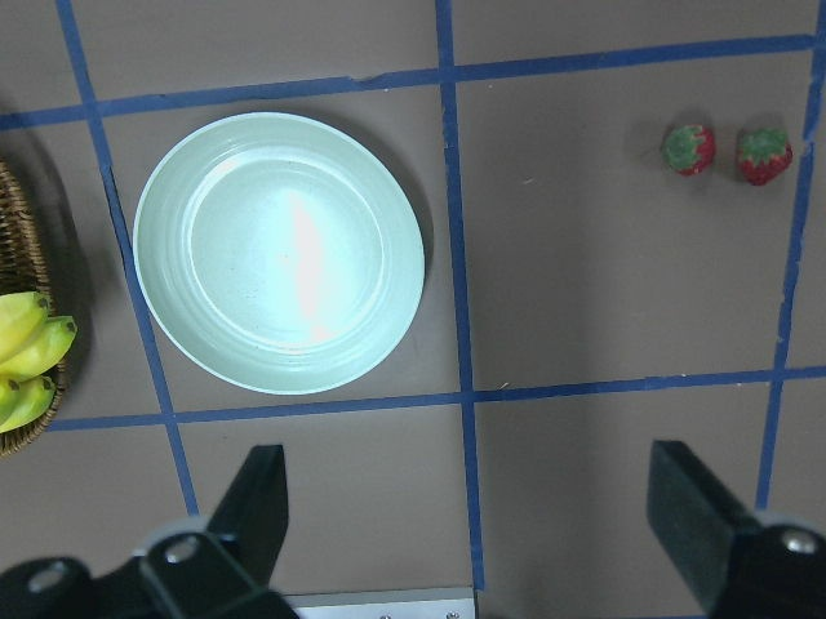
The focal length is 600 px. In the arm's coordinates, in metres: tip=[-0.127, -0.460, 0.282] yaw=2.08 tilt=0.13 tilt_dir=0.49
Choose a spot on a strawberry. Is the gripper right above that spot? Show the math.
Strawberry: at (689, 148)
Where the gripper would land: (448, 232)
Gap right in the image ≈ 0.151 m
Gap up in the image ≈ 0.055 m
Image right, in the arm's axes = (cos(yaw), sin(yaw)) = (cos(2.08), sin(2.08)) = (-0.487, 0.873)
Image up, in the arm's axes = (-sin(yaw), cos(yaw)) = (-0.873, -0.487)
Move = gap right * image right + gap up * image up = 0.151 * (-0.487, 0.873) + 0.055 * (-0.873, -0.487) = (-0.122, 0.105) m
New position = tip + move = (-0.127, -0.460) + (-0.122, 0.105) = (-0.249, -0.355) m
Length of the move = sqrt((-0.122)^2 + 0.105^2) = 0.161 m
Lined up (within 0.02 m)? 0.161 >= 0.02, so no
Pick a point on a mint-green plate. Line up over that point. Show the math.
Mint-green plate: at (279, 257)
Where the gripper would land: (448, 232)
Gap right in the image ≈ -0.120 m
Gap up in the image ≈ -0.014 m
Image right, in the arm's axes = (cos(yaw), sin(yaw)) = (cos(2.08), sin(2.08)) = (-0.487, 0.873)
Image up, in the arm's axes = (-sin(yaw), cos(yaw)) = (-0.873, -0.487)
Move = gap right * image right + gap up * image up = -0.120 * (-0.487, 0.873) + (-0.014) * (-0.873, -0.487) = (0.071, -0.098) m
New position = tip + move = (-0.127, -0.460) + (0.071, -0.098) = (-0.056, -0.558) m
Length of the move = sqrt(0.071^2 + (-0.098)^2) = 0.121 m
Lined up already (within 0.02 m)? 0.121 >= 0.02, so no
